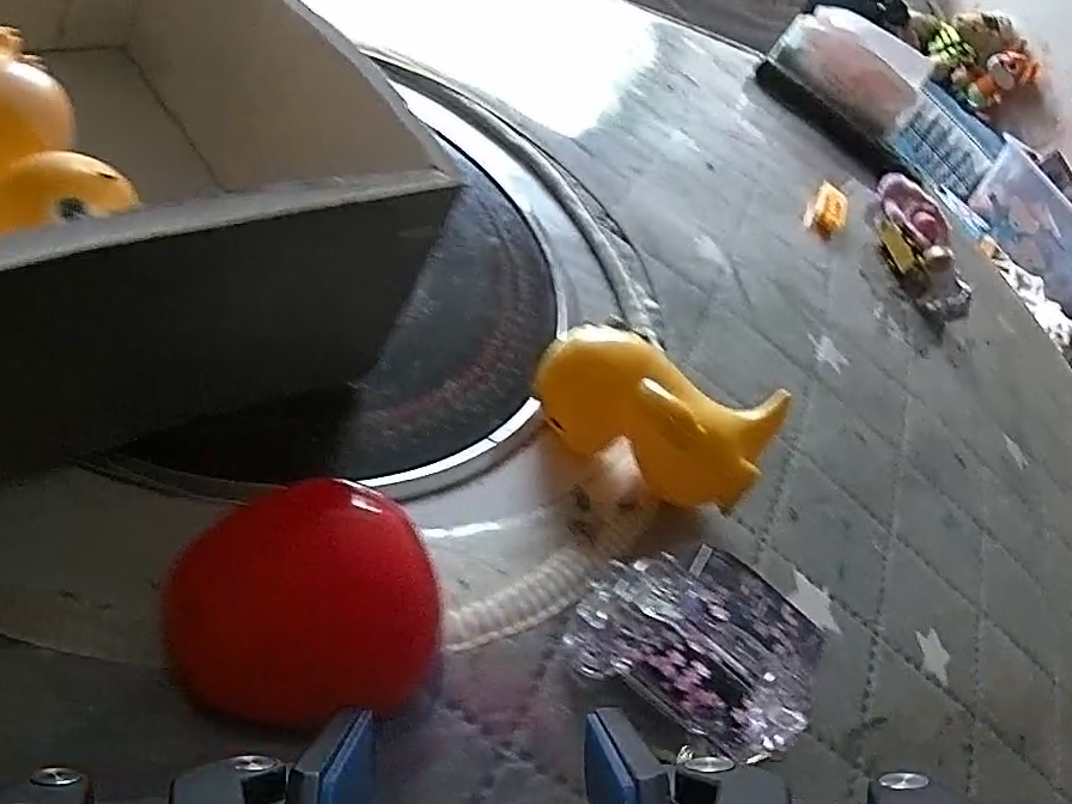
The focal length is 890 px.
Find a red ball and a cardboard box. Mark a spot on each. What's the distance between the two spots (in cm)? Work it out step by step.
Red ball: pixel (303, 600), depth ~ 16.8 cm
Cardboard box: pixel (189, 235), depth ~ 15.0 cm
Offset in the image plane ~ 7.0 cm
Depth offset = 16.8 - 15.0 = 1.8 cm
Total distance = sqrt(offset in the image plane**2 + depth offset**2) = sqrt(7.0**2 + 1.8**2) = 7.2 cm
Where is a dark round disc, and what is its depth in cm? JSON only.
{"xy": [476, 318], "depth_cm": 29.0}
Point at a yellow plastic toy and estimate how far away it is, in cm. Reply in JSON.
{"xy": [656, 420], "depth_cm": 24.3}
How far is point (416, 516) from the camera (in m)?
0.230
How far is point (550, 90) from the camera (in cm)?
42.8
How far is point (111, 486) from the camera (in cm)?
19.4
